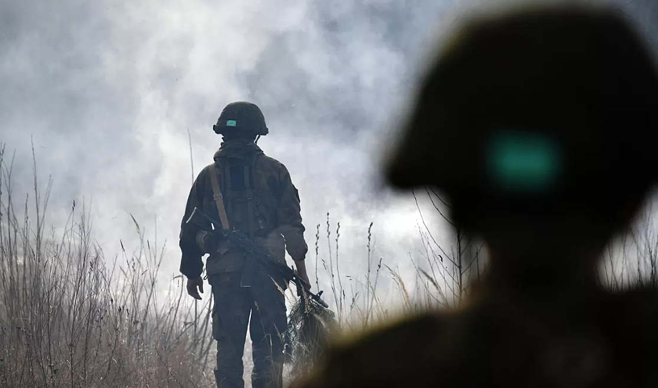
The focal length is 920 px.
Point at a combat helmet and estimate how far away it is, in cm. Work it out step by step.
Location: (241, 119)
Opposite edges: (217, 119), (264, 119)
Size in pixels = 264 - 217 = 47 px
Real size ≈ 25.6 cm
Depth = focal length * real size / size in pixels = 920 * 25.6 / 47 = 501.1 cm
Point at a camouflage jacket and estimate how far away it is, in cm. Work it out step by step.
Location: (266, 209)
Opposite edges: (184, 274), (285, 167)
Size in pixels = sqrt((285 - 184)^2 + (274 - 167)^2) = 147 px
Real size ≈ 78.0 cm
Depth = focal length * real size / size in pixels = 920 * 78.0 / 147 = 488.2 cm
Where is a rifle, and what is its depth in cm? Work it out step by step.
Location: (253, 256)
Opposite edges: (192, 214), (328, 306)
Size in pixels = sqrt((328 - 192)^2 + (306 - 214)^2) = 164 px
Real size ≈ 85.4 cm
Depth = focal length * real size / size in pixels = 920 * 85.4 / 164 = 479.1 cm
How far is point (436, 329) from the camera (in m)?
2.056
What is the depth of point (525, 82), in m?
2.047
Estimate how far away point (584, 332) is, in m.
2.032
